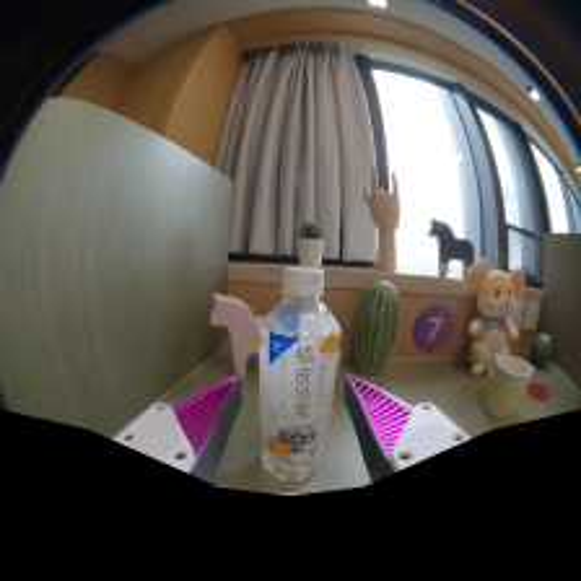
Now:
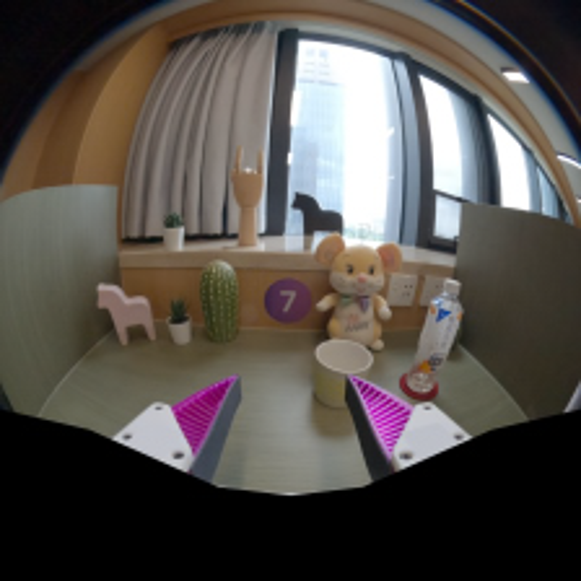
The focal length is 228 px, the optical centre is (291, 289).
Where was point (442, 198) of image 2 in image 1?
[512, 231]
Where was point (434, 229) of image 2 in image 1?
[508, 263]
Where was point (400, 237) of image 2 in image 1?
hidden
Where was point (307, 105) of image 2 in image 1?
[394, 135]
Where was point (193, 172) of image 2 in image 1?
[307, 188]
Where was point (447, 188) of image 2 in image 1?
[514, 220]
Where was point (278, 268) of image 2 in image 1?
[430, 293]
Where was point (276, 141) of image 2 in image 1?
[377, 169]
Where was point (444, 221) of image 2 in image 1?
[515, 254]
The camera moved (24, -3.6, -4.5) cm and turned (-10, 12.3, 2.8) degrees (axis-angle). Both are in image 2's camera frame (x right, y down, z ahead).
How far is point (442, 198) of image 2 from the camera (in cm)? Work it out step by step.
Match in image 1: (512, 231)
Lens distortion: too large to triangulate
Estimated depth: about 99.8 cm
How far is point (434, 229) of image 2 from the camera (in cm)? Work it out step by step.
Match in image 1: (508, 263)
Lens distortion: too large to triangulate
Estimated depth: about 103.4 cm
